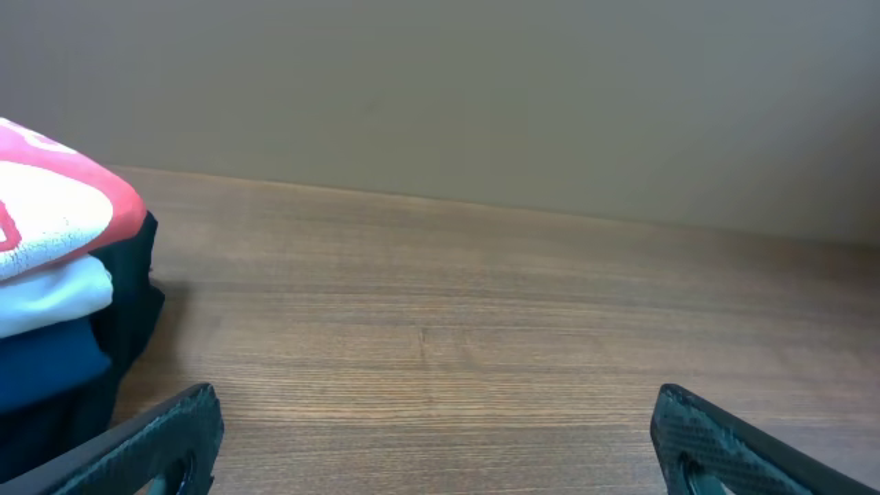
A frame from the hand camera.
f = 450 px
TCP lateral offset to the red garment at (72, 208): left by 0.161 m
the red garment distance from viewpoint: 0.193 m
